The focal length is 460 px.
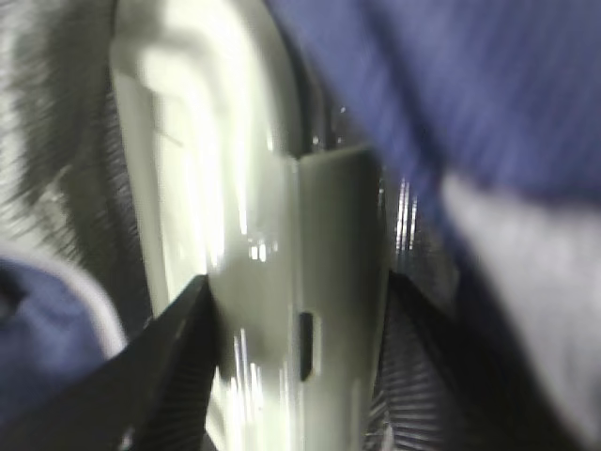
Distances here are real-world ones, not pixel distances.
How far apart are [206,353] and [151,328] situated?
0.042 feet

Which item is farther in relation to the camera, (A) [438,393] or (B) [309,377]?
(B) [309,377]

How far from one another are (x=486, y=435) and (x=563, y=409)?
1.7cm

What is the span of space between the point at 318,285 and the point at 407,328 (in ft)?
0.068

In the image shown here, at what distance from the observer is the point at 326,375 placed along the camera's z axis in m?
0.092

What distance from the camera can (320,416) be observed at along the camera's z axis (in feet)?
0.313

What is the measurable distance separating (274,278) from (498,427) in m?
0.043

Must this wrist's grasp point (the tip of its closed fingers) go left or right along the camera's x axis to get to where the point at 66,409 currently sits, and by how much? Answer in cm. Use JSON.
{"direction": "left", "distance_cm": 3.2}

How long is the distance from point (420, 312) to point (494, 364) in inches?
0.74

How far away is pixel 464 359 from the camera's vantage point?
3.10 inches

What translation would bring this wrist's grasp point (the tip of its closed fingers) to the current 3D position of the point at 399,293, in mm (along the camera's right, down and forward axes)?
(22, -7, -19)

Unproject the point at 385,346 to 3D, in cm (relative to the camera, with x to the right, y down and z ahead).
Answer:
(1.9, 3.1, 10.4)

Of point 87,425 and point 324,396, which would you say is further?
point 324,396

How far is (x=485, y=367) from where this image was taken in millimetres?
76

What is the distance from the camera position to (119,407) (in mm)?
65

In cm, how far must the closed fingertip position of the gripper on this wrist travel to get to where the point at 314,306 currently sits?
3.6

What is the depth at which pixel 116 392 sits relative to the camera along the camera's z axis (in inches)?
2.75

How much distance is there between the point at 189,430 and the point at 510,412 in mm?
54

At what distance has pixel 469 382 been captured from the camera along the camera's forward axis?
0.071m

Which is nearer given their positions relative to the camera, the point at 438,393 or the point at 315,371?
the point at 438,393

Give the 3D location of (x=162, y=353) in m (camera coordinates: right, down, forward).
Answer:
(-0.024, 0.025, 0.081)

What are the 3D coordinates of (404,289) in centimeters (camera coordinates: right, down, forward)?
(2.3, 1.9, 10.6)

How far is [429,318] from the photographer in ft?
0.303

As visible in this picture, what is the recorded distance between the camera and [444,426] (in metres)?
0.067
